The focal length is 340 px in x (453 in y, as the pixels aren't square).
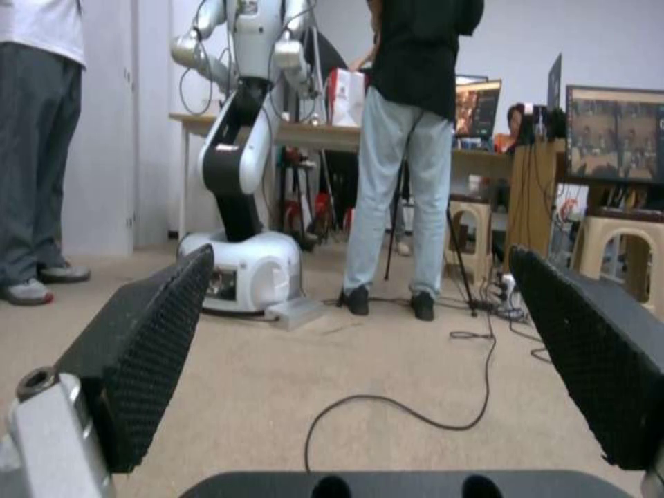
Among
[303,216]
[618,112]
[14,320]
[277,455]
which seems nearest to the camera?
[277,455]

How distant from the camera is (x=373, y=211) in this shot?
138.2 cm

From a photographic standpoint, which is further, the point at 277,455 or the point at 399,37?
the point at 399,37

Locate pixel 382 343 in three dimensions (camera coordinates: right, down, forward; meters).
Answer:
(0.168, 0.248, 1.194)

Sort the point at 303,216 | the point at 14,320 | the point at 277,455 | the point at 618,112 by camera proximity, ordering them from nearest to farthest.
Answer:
the point at 277,455, the point at 14,320, the point at 618,112, the point at 303,216

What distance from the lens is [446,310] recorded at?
5.306 feet

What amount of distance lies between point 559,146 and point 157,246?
2366 mm

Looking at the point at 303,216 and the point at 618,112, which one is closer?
the point at 618,112

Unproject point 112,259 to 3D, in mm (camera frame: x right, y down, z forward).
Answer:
(-1221, 38, 1823)

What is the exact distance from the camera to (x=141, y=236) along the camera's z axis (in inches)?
84.50

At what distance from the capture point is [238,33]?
4.471ft

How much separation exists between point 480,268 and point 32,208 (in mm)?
2137

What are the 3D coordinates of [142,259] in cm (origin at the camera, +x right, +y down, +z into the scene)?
(-110.3, 3.7, 190.5)

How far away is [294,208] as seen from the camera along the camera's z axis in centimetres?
246.9

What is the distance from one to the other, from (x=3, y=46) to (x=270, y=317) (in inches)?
43.87

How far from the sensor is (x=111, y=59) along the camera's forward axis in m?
1.728

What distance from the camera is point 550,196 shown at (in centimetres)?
171.3

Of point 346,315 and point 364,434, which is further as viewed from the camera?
point 346,315

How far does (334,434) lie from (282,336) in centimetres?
45.7

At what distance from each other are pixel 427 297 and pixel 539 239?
0.792 m

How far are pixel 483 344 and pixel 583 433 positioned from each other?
1.466 feet

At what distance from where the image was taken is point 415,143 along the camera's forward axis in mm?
1371

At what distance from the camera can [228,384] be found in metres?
0.857
